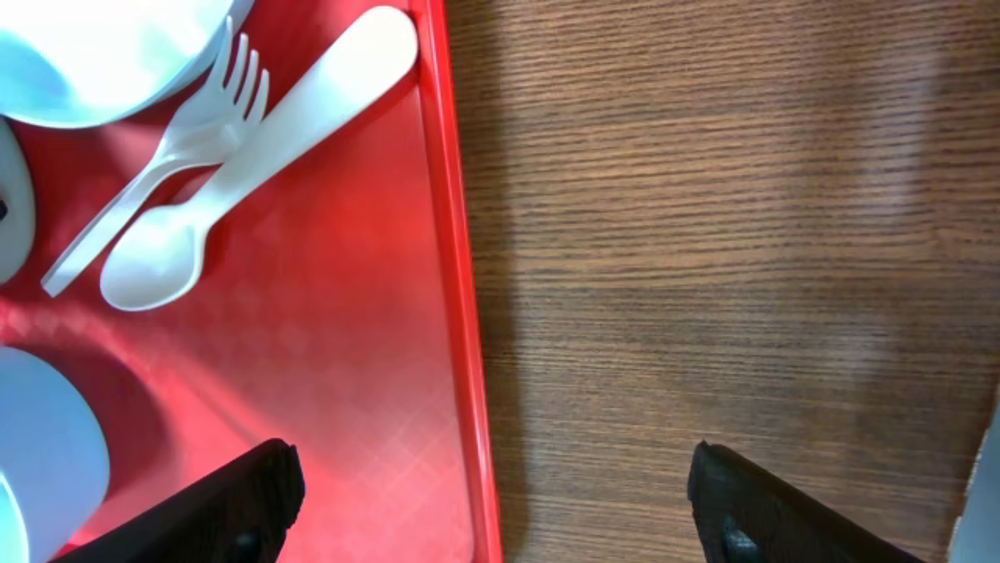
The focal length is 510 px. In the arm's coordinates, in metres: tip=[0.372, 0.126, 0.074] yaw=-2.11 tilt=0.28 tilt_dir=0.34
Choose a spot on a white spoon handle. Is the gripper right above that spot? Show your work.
White spoon handle: pixel (366, 61)
Going straight down, the gripper lands at: (549, 322)
Offset right in the picture ~ -0.058 m
Offset up in the picture ~ 0.083 m
Picture right, in the arm's axes = (cos(yaw), sin(yaw)) = (cos(-2.11), sin(-2.11)) = (-0.513, -0.858)
Picture up, in the arm's axes = (-sin(yaw), cos(yaw)) = (0.858, -0.513)
Move = offset right * picture right + offset up * picture up = -0.058 * (-0.513, -0.858) + 0.083 * (0.858, -0.513) = (0.101, 0.007) m
Goal = tip + move = (0.372, 0.126) + (0.101, 0.007) = (0.473, 0.133) m
Length of the move = sqrt(0.101**2 + 0.007**2) = 0.101 m
Lined up (within 0.02 m)? 0.101 >= 0.02, so no
